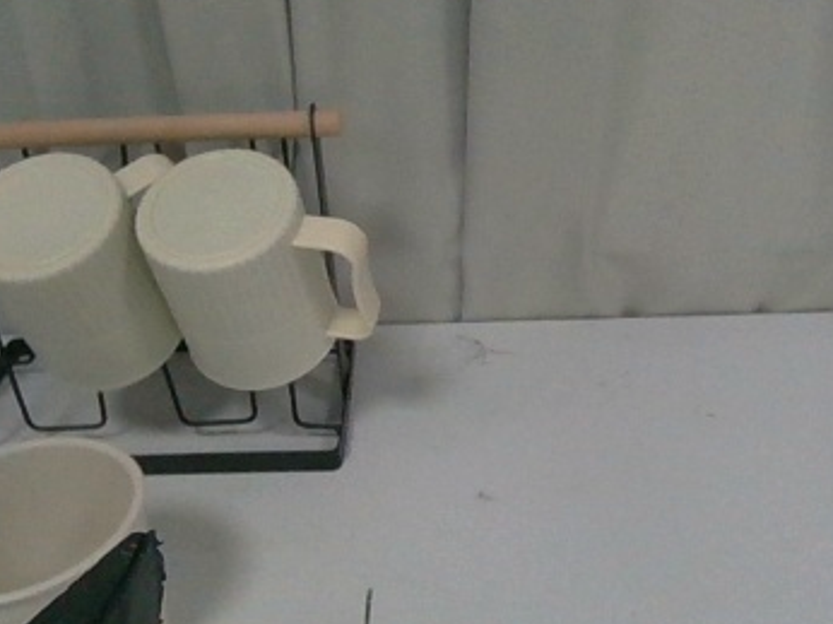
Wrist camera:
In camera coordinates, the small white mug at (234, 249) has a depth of 42.2 centimeters.
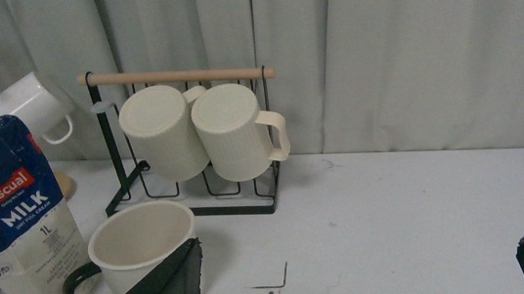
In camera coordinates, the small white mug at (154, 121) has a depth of 42.7 centimeters.
